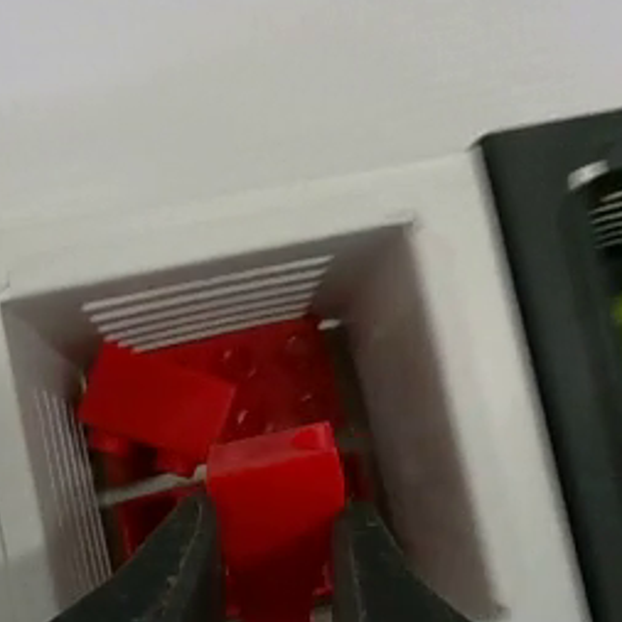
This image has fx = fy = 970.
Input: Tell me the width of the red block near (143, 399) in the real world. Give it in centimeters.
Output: 1.9 cm
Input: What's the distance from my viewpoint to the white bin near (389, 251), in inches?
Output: 7.5 in
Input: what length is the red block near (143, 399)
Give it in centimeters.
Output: 3.1 cm
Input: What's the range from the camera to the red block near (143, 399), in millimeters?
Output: 218 mm
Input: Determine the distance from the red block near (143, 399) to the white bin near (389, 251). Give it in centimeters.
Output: 6.7 cm
